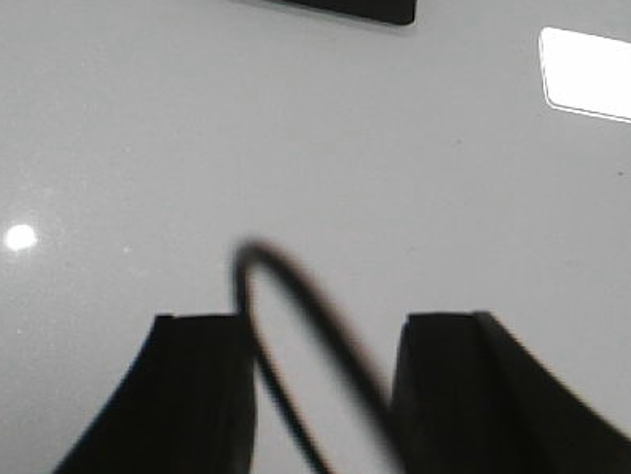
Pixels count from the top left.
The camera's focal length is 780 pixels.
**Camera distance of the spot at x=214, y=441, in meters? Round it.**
Close to 0.08 m.

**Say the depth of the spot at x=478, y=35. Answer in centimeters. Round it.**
Maybe 51 cm.

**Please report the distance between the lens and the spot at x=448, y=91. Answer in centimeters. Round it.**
Looks like 48 cm.

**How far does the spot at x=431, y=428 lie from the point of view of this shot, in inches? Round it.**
The depth is 3 in.

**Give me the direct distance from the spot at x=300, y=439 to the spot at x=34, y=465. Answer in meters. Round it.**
0.11 m or so.

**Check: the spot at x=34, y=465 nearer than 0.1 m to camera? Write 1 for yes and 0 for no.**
0

